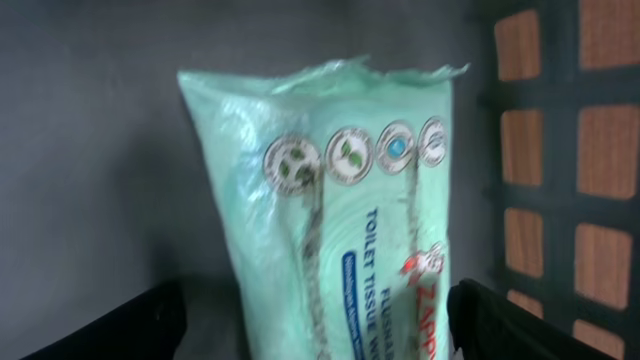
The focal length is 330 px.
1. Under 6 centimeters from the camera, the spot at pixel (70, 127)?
no
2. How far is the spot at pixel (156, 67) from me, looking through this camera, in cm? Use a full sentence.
The spot at pixel (156, 67) has a depth from the camera of 8.3 centimeters.
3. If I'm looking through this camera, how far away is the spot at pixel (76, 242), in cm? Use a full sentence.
In camera coordinates, the spot at pixel (76, 242) has a depth of 8.5 centimeters.
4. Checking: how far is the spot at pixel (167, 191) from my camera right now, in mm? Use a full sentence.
In this image, the depth of the spot at pixel (167, 191) is roughly 91 millimeters.
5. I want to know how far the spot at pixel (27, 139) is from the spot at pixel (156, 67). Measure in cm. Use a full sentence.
As the crow flies, the spot at pixel (27, 139) to the spot at pixel (156, 67) is 3.4 centimeters.
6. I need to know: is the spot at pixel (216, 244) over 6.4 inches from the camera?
no
